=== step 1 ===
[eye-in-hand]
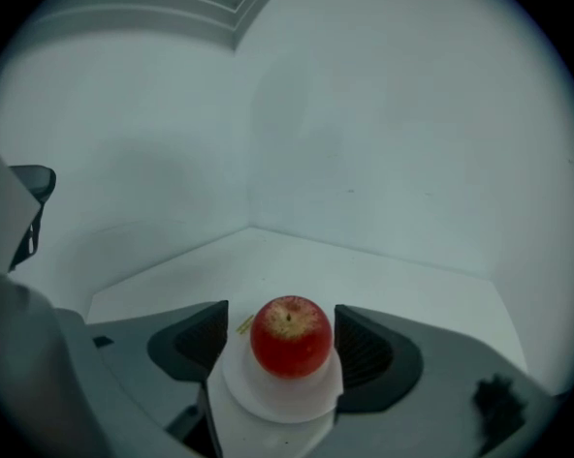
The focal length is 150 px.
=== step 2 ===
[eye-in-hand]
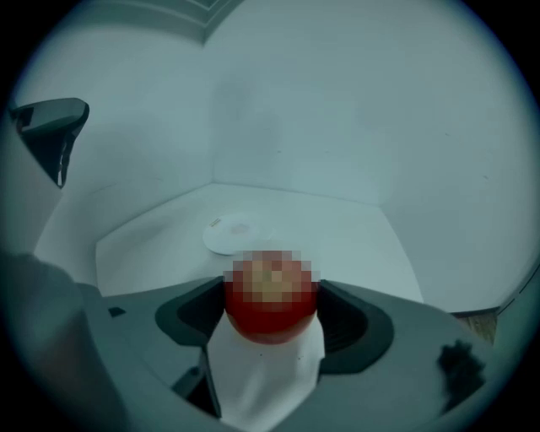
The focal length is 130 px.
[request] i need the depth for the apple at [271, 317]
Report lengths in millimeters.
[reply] about 59 mm
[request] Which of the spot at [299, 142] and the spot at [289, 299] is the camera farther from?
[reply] the spot at [299, 142]
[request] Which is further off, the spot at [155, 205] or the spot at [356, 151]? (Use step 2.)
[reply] the spot at [155, 205]
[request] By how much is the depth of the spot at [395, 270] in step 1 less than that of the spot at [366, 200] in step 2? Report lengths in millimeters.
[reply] 114 mm
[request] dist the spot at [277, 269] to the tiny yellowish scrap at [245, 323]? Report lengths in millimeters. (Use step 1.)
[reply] about 144 mm
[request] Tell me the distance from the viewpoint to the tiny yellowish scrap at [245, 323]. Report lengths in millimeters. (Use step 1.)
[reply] about 178 mm
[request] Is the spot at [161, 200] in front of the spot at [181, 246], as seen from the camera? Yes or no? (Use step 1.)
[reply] yes
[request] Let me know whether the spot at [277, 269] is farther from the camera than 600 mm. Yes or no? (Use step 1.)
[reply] no
